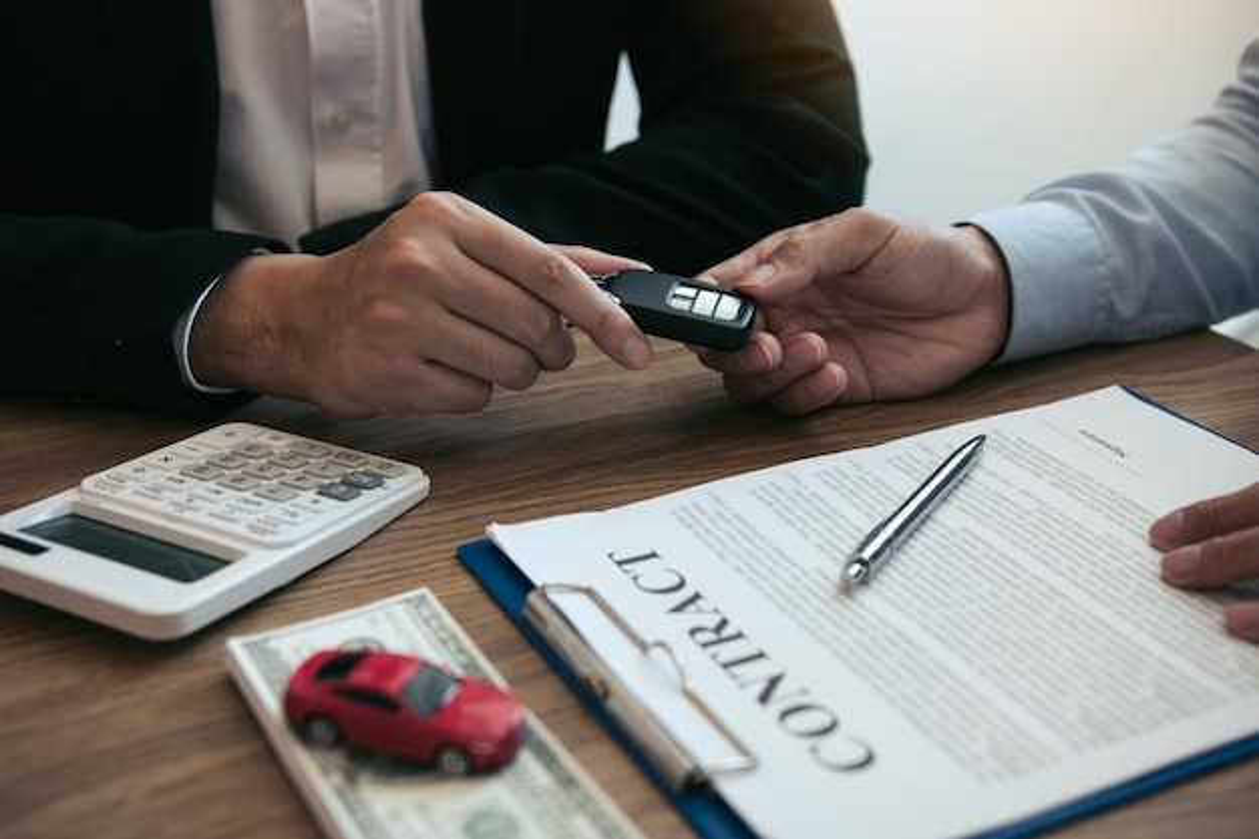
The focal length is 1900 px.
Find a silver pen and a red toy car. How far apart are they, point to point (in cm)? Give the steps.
Silver pen: at (908, 516), depth ≈ 73.8 cm
Red toy car: at (405, 709), depth ≈ 60.5 cm
Gap across the image ≈ 18.8 cm
Depth gap = 73.8 - 60.5 = 13.3 cm
Straight-line distance = sqrt(gap across the image^2 + depth gap^2) = sqrt(18.8^2 + 13.3^2) = 23.0 cm
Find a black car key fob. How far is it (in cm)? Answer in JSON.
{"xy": [682, 308], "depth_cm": 81.3}
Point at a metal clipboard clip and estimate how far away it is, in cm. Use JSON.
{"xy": [624, 697], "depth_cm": 63.8}
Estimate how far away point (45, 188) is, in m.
1.042
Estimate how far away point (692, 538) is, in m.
0.738
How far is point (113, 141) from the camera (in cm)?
102.5
